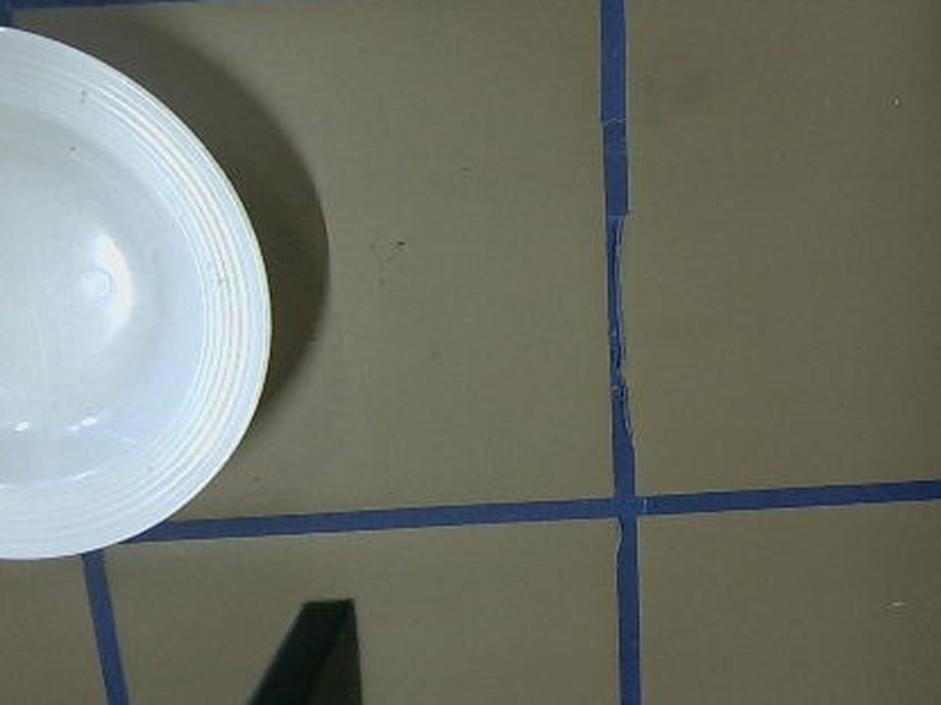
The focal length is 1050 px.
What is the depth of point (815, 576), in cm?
49.6
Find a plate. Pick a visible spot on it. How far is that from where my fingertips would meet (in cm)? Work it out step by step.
Where the fingertips would meet: at (671, 617), depth ~ 16.0 cm
Plate: at (69, 318), depth ~ 44.4 cm
Forward = object depth - fingertip depth = 44.4 - 16.0 = 28.4 cm
Right of the fingertips ~ -23.3 cm
Down from the fingertips ~ -2.4 cm
Distance = sqrt(forward**2 + right**2 + down**2) = sqrt(28.4**2 + (-23.3)**2 + (-2.4)**2) = 36.8 cm
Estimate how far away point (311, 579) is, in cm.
48.8
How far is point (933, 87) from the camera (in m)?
0.44
